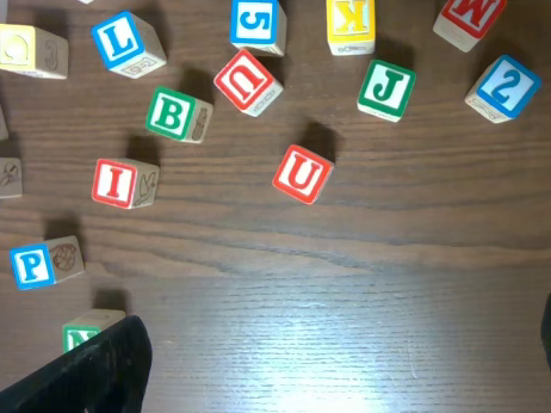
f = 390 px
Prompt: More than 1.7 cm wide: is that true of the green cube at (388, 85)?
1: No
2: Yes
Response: 2

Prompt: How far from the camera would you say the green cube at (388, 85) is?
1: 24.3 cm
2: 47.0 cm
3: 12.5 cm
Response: 1

